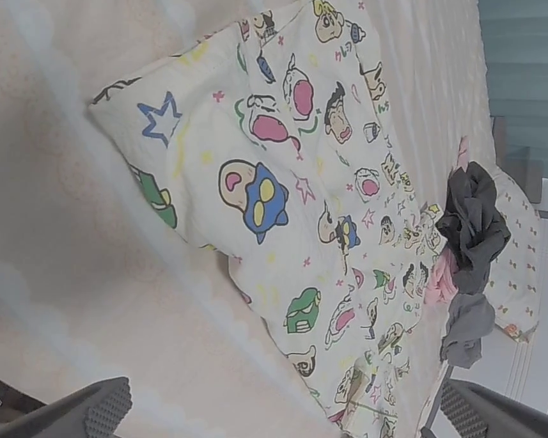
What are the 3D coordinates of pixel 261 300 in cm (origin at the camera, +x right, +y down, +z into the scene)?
(-0.9, 5.7, 22.9)

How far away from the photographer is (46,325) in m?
0.14

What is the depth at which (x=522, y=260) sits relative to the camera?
1.14 m

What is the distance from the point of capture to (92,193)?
151 millimetres

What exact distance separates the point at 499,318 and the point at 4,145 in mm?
1386

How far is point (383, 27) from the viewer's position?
14.46 inches

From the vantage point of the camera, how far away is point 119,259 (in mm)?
167

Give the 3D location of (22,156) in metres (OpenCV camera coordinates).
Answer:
(-0.110, -0.027, 0.124)

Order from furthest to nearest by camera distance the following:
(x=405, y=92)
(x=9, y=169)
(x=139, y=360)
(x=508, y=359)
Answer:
(x=508, y=359), (x=405, y=92), (x=139, y=360), (x=9, y=169)

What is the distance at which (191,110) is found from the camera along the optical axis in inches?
6.38

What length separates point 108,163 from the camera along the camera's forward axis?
15.5 cm

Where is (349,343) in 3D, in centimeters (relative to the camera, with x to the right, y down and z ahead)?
(8.4, 14.0, 35.3)

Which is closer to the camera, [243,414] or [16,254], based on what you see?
[16,254]

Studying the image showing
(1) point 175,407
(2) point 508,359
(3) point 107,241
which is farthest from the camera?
(2) point 508,359

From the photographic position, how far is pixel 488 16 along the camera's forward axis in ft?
3.76

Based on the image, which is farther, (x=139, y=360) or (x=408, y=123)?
(x=408, y=123)

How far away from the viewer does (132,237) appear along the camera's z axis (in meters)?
0.17

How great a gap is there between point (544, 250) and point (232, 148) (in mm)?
1683

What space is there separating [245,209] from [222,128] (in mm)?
47

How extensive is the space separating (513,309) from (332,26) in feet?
4.07

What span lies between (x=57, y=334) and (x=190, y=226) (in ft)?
0.30

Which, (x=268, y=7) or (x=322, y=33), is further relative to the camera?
(x=322, y=33)

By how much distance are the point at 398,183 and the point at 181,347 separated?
34.5 cm
